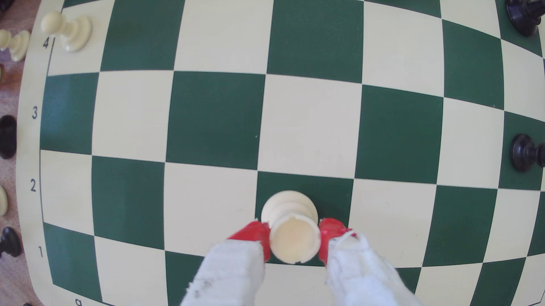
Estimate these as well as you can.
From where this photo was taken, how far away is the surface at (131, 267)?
approx. 13.2 centimeters
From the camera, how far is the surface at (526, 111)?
approx. 13.0 centimeters
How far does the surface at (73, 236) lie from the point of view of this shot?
approx. 13.1 centimeters
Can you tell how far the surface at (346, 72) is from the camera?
approx. 12.7 centimeters
